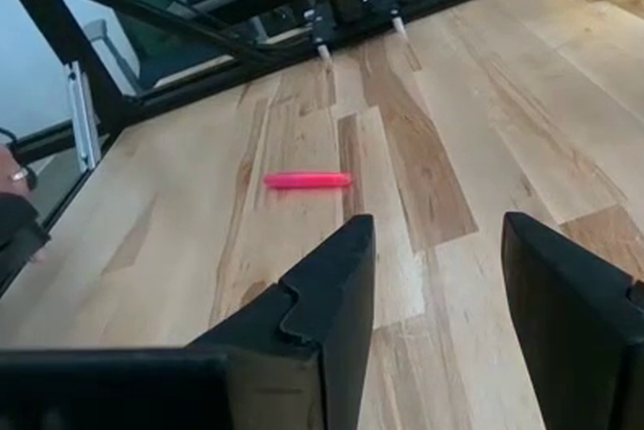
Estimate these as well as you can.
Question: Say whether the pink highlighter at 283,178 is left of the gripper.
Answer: yes

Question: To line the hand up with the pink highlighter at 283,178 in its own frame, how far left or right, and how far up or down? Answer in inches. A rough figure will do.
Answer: left: 4 inches / down: 5 inches

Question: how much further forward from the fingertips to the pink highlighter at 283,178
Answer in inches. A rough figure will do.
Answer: around 12 inches

